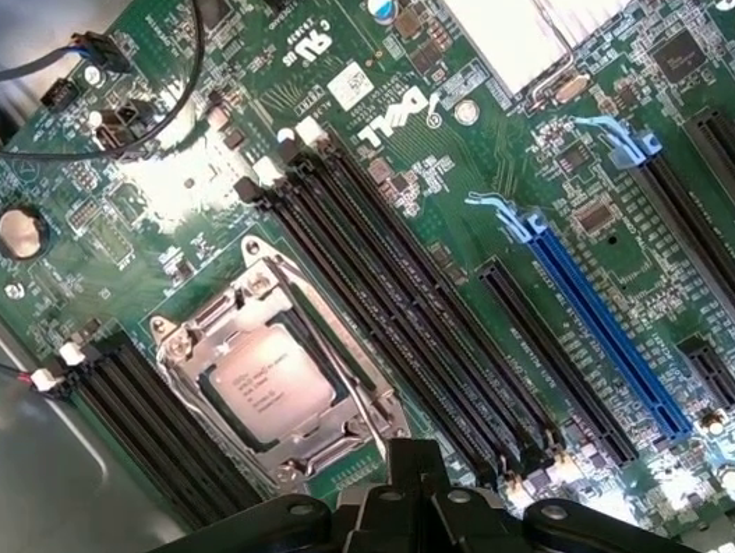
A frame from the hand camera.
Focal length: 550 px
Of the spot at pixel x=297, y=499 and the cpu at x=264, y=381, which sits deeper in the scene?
cpu at x=264, y=381
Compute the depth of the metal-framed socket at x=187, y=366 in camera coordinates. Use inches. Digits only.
8.9
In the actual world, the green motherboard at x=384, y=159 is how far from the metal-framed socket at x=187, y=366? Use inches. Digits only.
4.6
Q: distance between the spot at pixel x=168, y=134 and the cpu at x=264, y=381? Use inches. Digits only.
4.0
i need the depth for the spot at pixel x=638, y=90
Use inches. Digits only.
7.0
